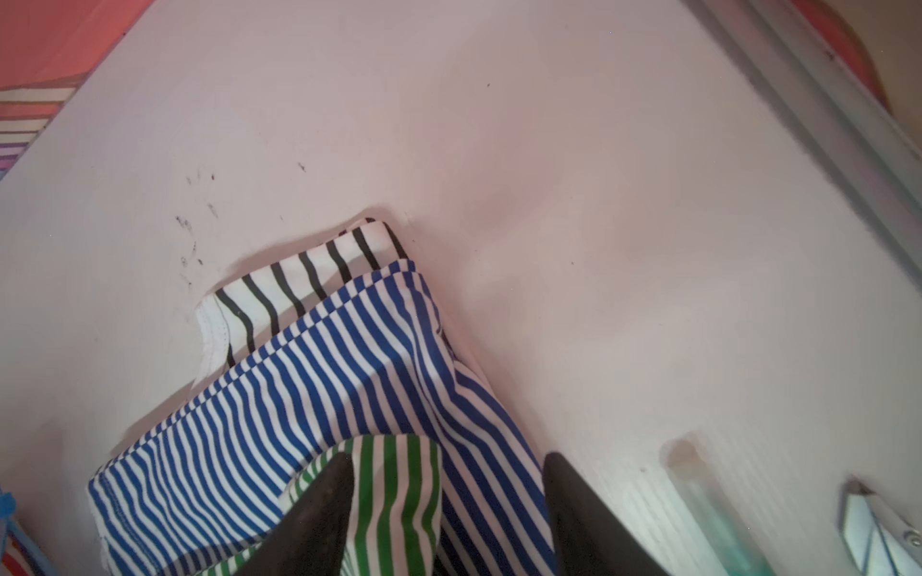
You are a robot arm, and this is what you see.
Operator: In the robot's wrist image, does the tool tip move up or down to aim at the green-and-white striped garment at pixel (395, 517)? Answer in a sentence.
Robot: It has to go down to point at the green-and-white striped garment at pixel (395, 517).
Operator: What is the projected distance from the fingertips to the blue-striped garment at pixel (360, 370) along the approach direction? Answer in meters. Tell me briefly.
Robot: 0.067 m ahead.
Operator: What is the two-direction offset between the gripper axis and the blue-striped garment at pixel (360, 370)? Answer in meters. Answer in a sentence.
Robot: The alignment correction needed for the blue-striped garment at pixel (360, 370) in the gripper's own frame is 0.045 m left and 0.021 m down.
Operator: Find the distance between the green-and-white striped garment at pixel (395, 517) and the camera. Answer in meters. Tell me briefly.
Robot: 0.126 m or so.
